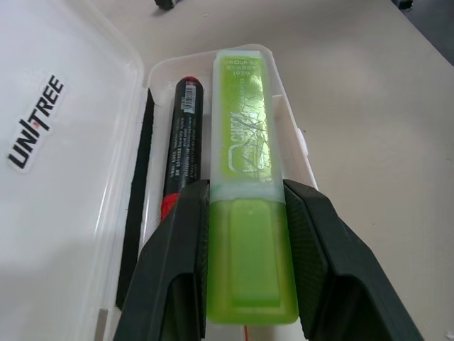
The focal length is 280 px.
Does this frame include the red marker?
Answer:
Yes.
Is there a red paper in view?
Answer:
No.
